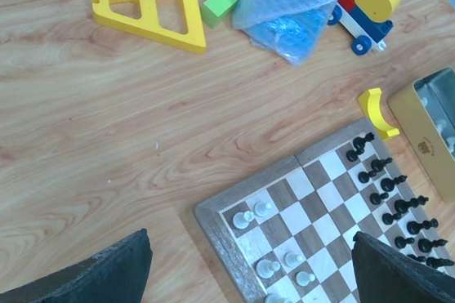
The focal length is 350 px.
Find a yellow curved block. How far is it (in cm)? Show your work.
Location: (369, 98)
Edges: (367, 91), (388, 138)
Size in the image = √((388 - 367)² + (138 - 91)²) = 51 px
True size ≈ 7.5 cm
Depth = focal length × true size / size in the image = 350 × 7.5 / 51 = 51.5 cm
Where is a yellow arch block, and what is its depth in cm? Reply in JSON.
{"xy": [143, 26], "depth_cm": 40.2}
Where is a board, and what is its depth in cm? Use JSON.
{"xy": [323, 210], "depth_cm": 42.3}
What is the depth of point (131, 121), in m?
0.385
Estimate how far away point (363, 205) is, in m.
0.448
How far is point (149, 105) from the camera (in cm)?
39.7
